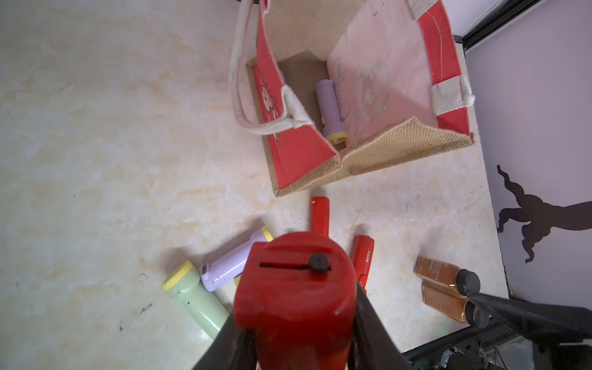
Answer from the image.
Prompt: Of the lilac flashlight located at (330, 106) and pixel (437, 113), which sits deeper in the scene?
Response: the lilac flashlight located at (330, 106)

